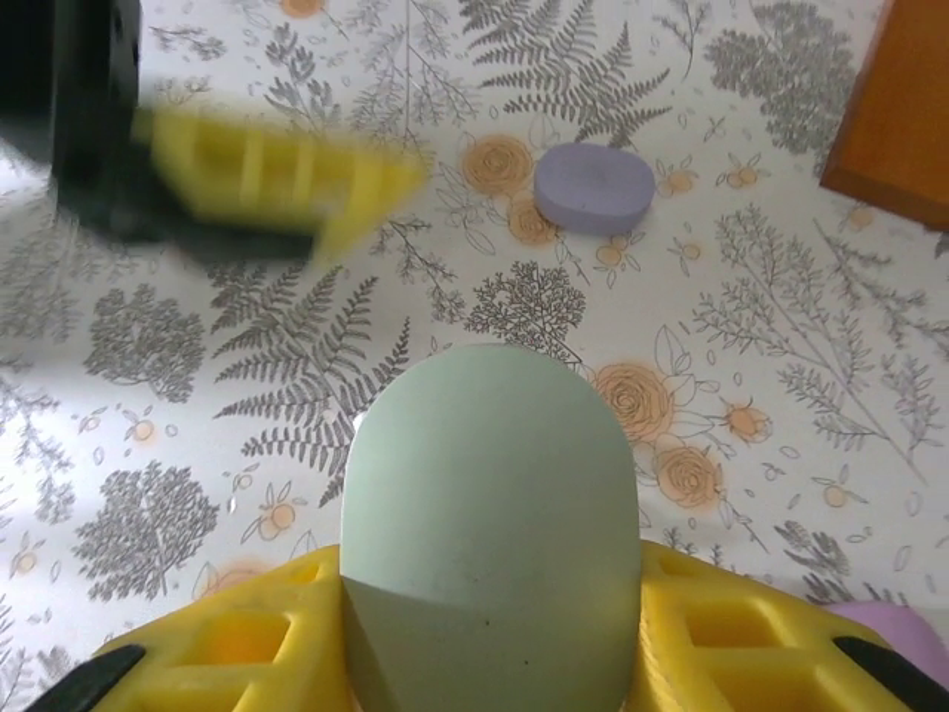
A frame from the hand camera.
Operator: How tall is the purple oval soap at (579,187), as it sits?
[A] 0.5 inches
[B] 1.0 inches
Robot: B
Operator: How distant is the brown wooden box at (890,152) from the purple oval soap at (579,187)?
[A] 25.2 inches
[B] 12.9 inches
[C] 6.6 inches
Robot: C
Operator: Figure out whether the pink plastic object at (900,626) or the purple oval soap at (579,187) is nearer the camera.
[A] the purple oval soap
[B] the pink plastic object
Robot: B
